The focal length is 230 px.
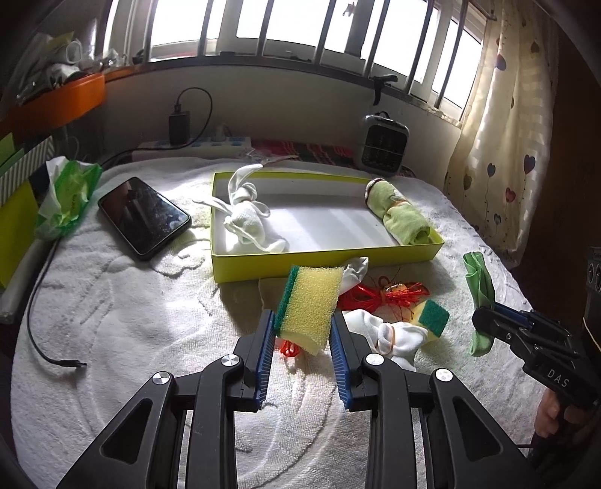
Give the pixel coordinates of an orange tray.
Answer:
(56, 102)

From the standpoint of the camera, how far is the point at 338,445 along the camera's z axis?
0.395 feet

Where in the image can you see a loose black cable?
(28, 313)

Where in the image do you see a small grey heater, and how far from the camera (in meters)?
[383, 145], 0.436 meters

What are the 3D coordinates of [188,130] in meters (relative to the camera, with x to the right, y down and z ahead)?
(-0.230, -0.260, 0.389)

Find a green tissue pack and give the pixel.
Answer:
(68, 196)

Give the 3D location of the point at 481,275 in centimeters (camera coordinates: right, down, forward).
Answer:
(14.1, 1.5, 13.8)

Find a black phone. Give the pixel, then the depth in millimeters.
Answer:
(145, 218), 222 millimeters

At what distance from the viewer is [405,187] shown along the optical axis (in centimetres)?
44.3

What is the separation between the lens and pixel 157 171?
1.046ft

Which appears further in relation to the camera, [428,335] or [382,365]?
[428,335]

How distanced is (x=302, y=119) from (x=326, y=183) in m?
0.301

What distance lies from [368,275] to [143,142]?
0.577 m

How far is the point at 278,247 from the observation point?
0.226 meters

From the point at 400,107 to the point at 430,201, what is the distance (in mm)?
326

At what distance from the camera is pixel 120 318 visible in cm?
15.2

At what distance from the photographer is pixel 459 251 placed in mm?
324

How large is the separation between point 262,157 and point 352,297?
0.306 m

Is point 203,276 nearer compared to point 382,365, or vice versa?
point 382,365

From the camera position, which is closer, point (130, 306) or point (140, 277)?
point (130, 306)

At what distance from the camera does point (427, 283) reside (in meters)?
0.252

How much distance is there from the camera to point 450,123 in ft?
1.849

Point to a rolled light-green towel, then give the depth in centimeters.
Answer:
(400, 214), 27.6 centimeters
